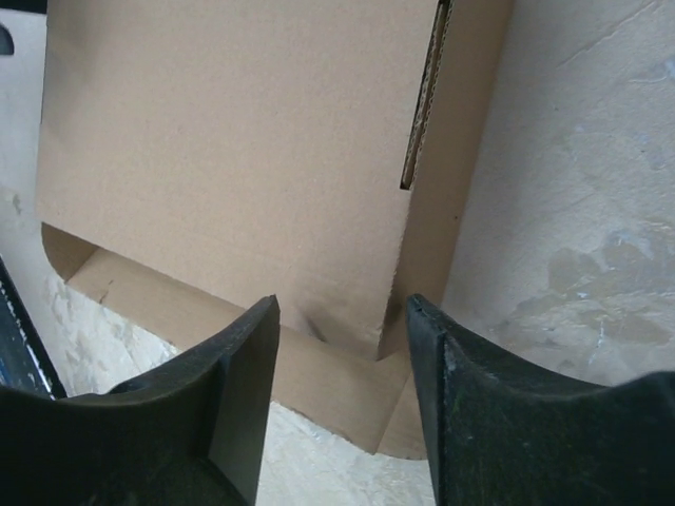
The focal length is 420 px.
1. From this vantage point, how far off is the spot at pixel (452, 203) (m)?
0.172 meters.
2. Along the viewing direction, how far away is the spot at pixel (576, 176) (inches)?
I'd estimate 6.4 inches.
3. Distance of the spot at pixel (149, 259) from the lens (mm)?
Somewhere near 206 millimeters.
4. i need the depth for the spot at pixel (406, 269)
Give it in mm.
About 146 millimeters.
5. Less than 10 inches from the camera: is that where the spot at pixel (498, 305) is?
yep
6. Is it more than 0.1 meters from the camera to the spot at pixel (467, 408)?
nope
